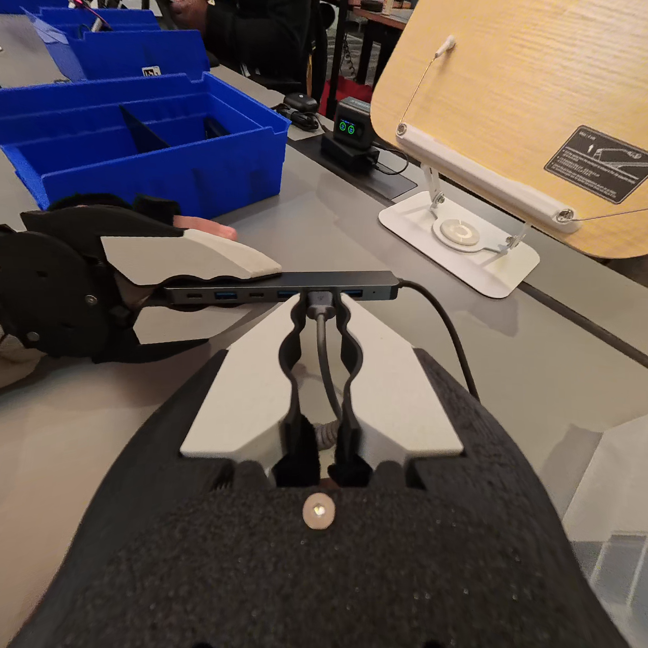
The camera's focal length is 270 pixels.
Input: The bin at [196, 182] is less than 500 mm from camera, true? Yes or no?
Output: yes
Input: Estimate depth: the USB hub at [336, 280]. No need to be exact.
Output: 165 mm
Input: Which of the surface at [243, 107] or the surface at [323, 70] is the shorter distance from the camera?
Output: the surface at [243, 107]
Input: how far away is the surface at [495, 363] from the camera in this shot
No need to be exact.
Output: 302 mm
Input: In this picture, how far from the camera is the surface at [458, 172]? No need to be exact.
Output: 290 mm
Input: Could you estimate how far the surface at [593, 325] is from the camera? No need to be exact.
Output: 357 mm
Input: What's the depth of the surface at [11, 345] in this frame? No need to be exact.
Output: 185 mm
